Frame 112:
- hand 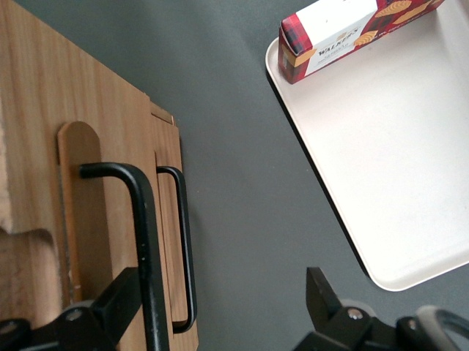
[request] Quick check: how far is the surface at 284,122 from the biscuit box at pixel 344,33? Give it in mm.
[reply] I get 134 millimetres.
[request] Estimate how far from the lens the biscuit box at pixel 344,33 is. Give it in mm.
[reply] Looks like 299 millimetres.
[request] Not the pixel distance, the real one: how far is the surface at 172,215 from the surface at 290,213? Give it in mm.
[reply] About 170 millimetres apart.
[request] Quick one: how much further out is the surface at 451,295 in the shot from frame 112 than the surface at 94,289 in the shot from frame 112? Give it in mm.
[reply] It's 230 millimetres farther away.
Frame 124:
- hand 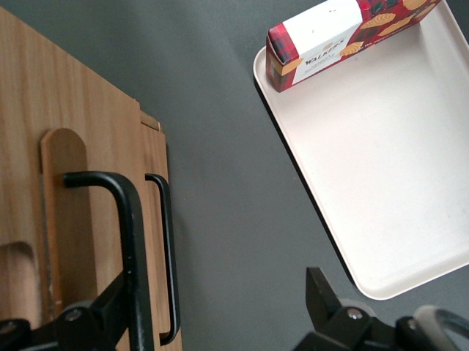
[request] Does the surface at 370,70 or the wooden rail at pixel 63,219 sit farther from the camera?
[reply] The surface at 370,70, it's more distant.
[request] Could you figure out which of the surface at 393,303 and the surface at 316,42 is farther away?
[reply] Probably the surface at 393,303.
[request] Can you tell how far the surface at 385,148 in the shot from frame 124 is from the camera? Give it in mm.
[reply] Maybe 386 millimetres.
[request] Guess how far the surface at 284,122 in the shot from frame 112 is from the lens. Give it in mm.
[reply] About 398 millimetres.
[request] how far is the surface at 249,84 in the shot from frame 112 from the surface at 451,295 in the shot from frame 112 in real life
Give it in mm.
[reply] It comes to 403 millimetres.
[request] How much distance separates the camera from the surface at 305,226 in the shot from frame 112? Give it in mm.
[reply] Looks like 399 millimetres.
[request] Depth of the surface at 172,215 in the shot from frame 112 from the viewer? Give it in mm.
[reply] About 318 millimetres from the camera.
